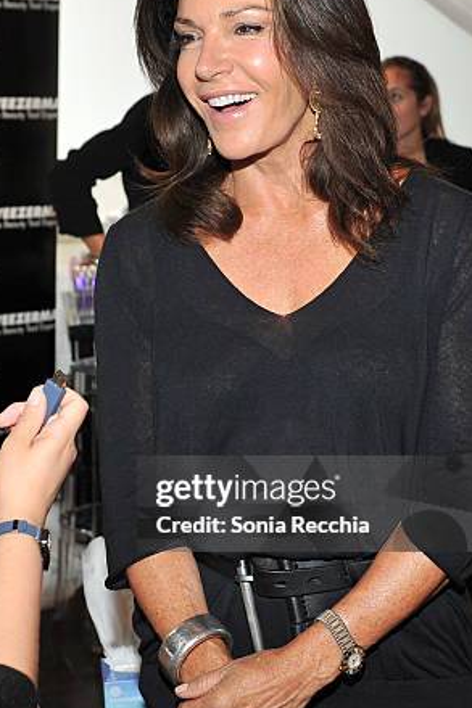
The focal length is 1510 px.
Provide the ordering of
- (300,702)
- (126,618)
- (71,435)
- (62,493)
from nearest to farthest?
1. (71,435)
2. (300,702)
3. (126,618)
4. (62,493)

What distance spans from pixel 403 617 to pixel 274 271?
43 centimetres

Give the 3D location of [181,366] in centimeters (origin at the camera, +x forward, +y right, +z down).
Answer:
(174, -6, 1)

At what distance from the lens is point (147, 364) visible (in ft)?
5.79

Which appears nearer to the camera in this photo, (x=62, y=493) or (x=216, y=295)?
(x=216, y=295)

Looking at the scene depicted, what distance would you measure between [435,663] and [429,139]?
3225 millimetres

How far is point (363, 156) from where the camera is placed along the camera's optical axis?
70.6 inches

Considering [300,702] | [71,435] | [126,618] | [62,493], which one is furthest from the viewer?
[62,493]

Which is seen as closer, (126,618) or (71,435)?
(71,435)

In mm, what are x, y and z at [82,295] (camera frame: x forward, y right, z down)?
(4843, -491, -189)

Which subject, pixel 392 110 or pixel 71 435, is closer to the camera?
pixel 71 435

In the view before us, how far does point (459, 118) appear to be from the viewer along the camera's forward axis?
633 centimetres

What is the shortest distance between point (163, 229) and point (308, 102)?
9.1 inches

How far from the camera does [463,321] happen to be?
5.52ft

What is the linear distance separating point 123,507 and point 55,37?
4309 mm

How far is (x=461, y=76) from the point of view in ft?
20.7

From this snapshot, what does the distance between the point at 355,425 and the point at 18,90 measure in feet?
14.0

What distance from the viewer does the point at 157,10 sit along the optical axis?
187 centimetres

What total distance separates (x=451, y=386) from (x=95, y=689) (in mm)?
2399

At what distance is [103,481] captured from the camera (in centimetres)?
177

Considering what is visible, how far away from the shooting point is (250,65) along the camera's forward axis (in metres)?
1.75

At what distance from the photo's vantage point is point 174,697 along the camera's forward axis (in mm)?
1700

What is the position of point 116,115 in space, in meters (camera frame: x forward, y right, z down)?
(6.20, -0.49, -0.98)
